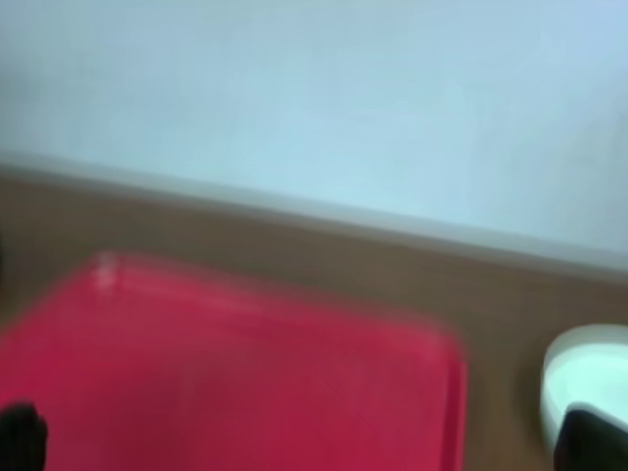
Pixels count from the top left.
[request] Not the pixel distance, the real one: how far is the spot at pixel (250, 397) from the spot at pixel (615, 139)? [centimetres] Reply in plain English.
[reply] Between the spot at pixel (250, 397) and the spot at pixel (615, 139), the distance is 47.5 cm.
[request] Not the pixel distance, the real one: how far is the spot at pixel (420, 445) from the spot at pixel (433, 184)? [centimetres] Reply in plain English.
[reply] Between the spot at pixel (420, 445) and the spot at pixel (433, 184), the distance is 34.7 cm.
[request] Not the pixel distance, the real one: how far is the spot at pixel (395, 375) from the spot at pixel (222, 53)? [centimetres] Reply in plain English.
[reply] Between the spot at pixel (395, 375) and the spot at pixel (222, 53), the distance is 44.3 cm.
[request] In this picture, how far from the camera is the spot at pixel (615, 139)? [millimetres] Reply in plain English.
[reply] The spot at pixel (615, 139) has a depth from the camera of 593 mm.
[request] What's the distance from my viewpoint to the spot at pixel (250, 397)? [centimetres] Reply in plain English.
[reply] The depth of the spot at pixel (250, 397) is 45.5 cm.
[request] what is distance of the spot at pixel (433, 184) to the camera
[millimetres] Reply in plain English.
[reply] The spot at pixel (433, 184) sits 676 mm from the camera.
